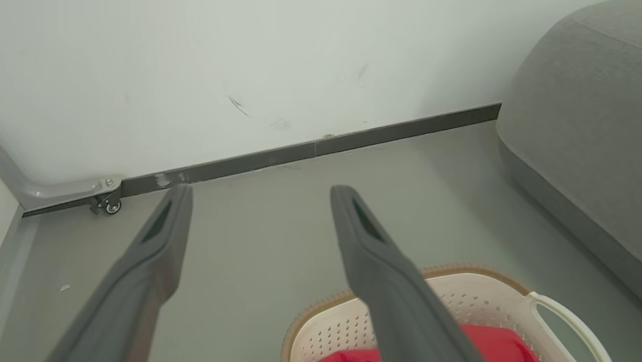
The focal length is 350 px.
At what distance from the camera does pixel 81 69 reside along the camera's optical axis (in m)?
0.581

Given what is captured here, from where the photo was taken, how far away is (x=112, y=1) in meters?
0.531

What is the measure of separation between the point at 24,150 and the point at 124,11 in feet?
1.230

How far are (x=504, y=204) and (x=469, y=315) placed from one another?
34.5cm

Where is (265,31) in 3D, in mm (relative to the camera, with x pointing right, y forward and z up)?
(-105, 645, 285)

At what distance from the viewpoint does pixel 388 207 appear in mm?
761

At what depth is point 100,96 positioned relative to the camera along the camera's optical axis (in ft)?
2.042

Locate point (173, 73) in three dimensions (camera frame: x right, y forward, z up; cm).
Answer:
(-28.7, 64.2, 21.1)

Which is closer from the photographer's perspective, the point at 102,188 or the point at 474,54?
the point at 102,188

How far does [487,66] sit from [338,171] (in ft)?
1.381

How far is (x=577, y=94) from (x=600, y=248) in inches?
9.61

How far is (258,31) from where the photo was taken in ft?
2.105

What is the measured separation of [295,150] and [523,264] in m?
0.504

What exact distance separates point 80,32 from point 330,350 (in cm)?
65.6

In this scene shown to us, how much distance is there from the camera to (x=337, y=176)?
2.699 feet

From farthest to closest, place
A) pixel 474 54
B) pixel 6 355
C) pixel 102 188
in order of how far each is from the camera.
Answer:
pixel 474 54 → pixel 102 188 → pixel 6 355

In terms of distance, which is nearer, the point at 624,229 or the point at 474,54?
the point at 624,229

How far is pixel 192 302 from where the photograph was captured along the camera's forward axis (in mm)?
588

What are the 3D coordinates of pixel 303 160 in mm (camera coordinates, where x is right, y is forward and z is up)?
(-45, 867, 50)

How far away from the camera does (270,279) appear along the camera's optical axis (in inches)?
24.73

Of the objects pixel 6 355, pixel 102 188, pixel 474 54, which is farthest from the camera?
pixel 474 54

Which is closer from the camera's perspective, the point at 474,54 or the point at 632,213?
the point at 632,213

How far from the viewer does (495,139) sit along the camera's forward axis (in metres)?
0.925
